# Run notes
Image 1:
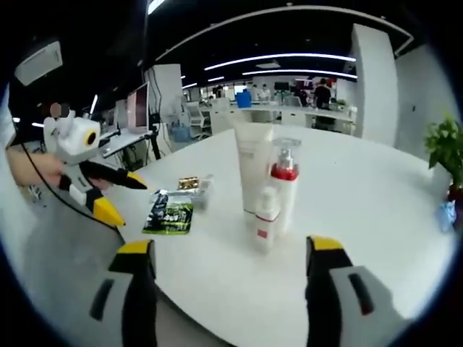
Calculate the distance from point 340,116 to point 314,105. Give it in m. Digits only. 1.83
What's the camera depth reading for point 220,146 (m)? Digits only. 0.74
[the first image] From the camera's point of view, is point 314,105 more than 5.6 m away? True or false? False.
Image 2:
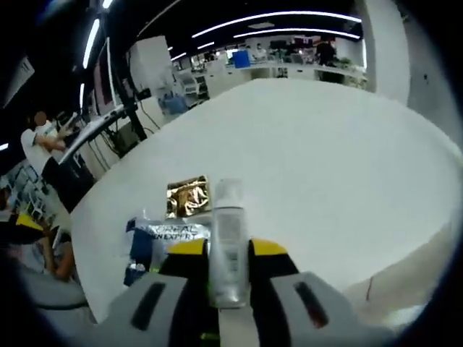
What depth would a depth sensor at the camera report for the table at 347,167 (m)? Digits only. 0.17
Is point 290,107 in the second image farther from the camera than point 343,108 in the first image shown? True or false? False.
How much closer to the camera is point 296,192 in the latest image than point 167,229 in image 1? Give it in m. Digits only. 0.11
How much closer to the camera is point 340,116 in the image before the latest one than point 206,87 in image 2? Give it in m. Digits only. 0.85
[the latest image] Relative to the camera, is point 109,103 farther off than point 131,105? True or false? False.
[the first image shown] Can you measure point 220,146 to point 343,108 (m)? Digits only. 4.88
